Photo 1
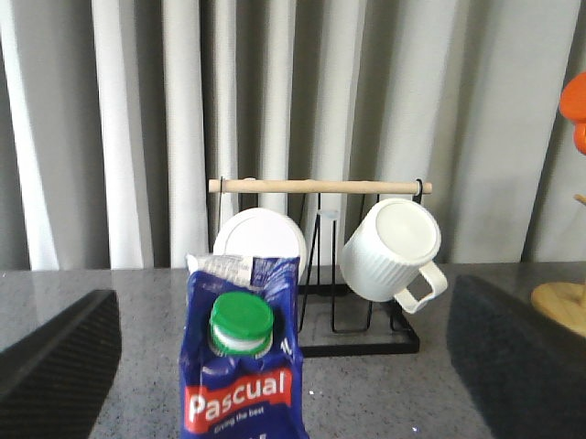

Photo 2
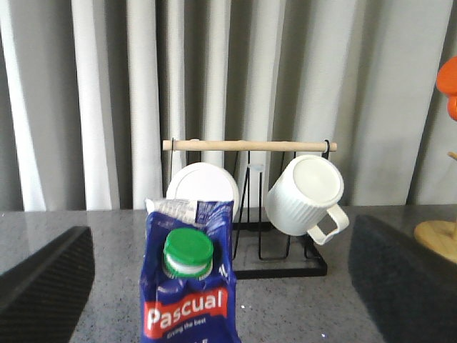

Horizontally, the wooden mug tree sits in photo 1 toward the right.
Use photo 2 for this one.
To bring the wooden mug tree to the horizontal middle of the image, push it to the left.
